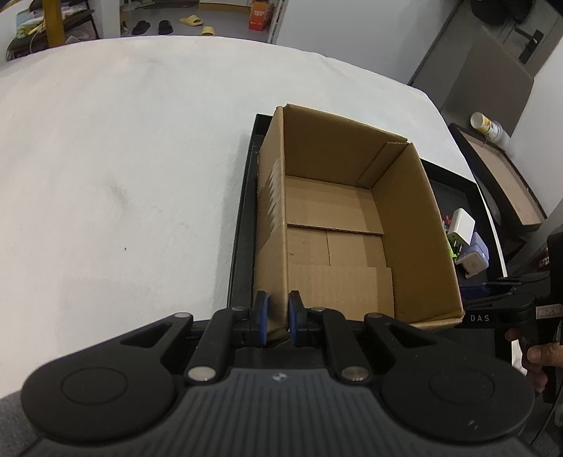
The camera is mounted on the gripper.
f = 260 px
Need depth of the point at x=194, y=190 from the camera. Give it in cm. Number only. 28.2
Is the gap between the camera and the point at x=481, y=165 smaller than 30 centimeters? no
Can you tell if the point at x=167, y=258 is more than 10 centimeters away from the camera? yes
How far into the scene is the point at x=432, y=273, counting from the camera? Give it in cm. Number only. 21.1
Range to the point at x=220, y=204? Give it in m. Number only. 0.281
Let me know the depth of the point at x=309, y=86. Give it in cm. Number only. 46.1
